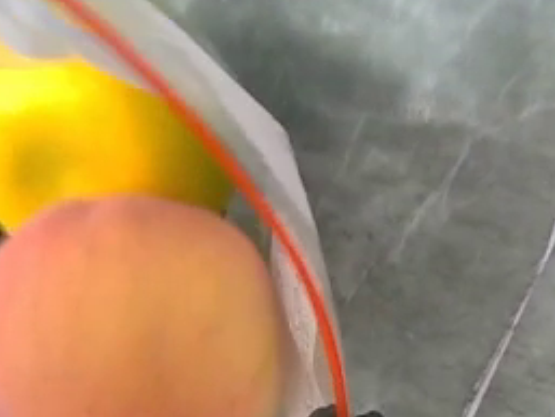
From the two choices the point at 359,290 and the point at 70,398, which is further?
the point at 359,290

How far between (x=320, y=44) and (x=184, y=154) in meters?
0.064

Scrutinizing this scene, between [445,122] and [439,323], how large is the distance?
0.197 feet

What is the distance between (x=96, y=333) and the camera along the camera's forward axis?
17.4 cm

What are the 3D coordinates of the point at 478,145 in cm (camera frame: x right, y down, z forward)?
(5.6, -1.7, 23.5)

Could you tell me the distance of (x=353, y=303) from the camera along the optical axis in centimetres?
26.9

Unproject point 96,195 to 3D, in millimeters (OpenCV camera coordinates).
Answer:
(-44, -2, 216)

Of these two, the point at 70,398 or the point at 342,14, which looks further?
the point at 342,14

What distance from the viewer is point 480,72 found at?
0.756ft

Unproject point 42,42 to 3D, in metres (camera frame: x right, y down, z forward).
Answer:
(-0.058, -0.040, 0.227)

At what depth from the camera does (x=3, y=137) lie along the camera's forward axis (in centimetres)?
22.2

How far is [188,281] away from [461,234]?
0.307ft

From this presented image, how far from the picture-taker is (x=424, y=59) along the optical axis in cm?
23.9

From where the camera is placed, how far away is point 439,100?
239 millimetres

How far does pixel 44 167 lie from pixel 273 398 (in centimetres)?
8.2

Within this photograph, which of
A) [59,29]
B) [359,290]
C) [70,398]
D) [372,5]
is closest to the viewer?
[70,398]

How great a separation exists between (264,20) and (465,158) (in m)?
0.076

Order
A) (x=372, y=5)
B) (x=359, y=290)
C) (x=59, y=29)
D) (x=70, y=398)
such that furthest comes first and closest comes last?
(x=359, y=290) → (x=372, y=5) → (x=59, y=29) → (x=70, y=398)

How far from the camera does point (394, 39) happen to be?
0.799 feet

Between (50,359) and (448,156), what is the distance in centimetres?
12.4

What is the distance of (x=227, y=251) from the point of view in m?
0.192

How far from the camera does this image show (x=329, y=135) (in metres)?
0.263
